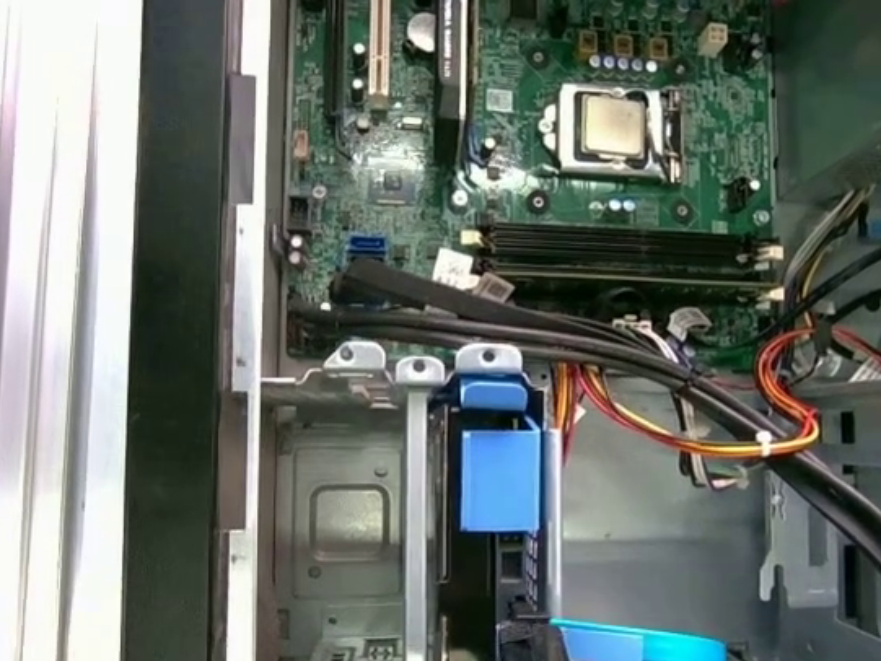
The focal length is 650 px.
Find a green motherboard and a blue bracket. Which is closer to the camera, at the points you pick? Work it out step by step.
Green motherboard: pixel (370, 175), depth: about 30.6 cm
Blue bracket: pixel (601, 643), depth: about 15.7 cm
Depths: 15.7 < 30.6
Closer: blue bracket
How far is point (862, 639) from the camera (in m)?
0.267
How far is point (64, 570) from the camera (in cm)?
29.6
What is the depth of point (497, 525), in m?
0.165
